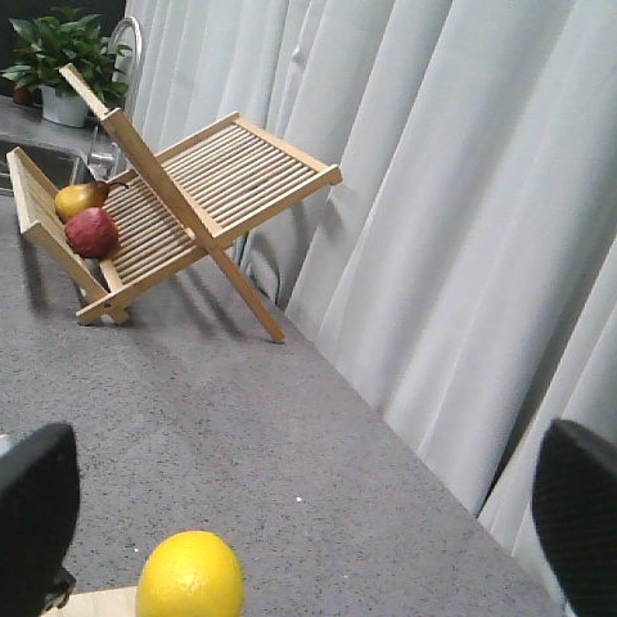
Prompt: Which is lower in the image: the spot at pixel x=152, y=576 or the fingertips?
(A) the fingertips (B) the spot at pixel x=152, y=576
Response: (B)

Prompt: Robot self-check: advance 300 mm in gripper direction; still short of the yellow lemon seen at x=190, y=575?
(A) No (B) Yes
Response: (A)

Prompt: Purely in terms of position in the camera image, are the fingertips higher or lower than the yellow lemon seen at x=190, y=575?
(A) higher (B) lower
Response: (A)

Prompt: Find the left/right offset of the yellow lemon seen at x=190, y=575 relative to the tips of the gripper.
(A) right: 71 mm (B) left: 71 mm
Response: (B)

